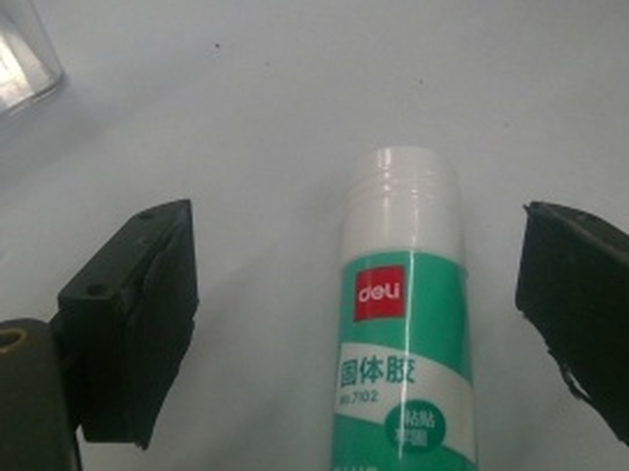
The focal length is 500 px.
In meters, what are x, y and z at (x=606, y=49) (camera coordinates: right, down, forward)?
(0.095, -0.061, 0.163)

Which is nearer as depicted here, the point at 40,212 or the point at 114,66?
the point at 40,212

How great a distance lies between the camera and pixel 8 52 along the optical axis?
0.147 m

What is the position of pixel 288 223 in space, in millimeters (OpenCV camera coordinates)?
(-6, -3, 125)

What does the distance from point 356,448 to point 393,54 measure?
12.0 centimetres

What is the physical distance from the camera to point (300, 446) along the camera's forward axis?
0.100 m

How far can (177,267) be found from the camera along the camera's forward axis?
8.2cm

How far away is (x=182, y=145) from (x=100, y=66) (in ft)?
0.134

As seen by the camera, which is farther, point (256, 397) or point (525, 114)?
point (525, 114)

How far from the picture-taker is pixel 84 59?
0.490ft

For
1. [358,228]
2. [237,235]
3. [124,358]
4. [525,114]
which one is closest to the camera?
[124,358]

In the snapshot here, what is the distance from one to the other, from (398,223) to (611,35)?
126 millimetres

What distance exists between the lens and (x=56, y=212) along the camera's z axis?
0.403ft

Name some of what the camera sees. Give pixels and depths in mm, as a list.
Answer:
- white cap (405, 207): 99 mm

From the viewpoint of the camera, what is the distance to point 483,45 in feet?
0.529

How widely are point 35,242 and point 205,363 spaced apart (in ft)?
0.170

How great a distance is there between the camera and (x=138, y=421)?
0.067m

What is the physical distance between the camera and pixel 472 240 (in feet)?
0.411
